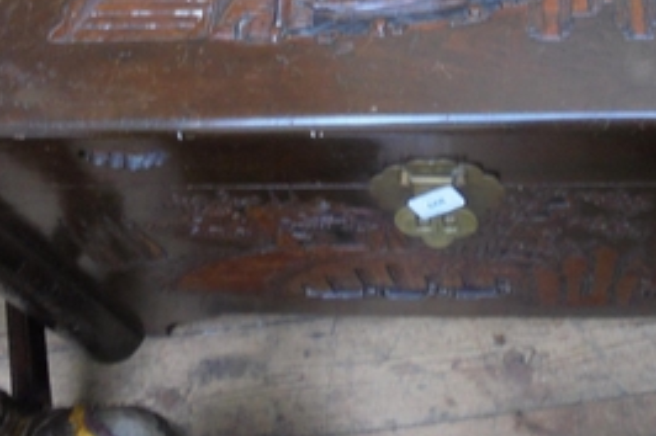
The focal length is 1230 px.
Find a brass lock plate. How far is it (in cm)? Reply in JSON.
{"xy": [437, 198], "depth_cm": 102.2}
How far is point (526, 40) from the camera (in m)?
0.99
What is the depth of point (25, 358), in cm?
121.1
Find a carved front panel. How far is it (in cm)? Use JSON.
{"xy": [538, 250], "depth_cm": 112.5}
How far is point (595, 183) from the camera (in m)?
1.02
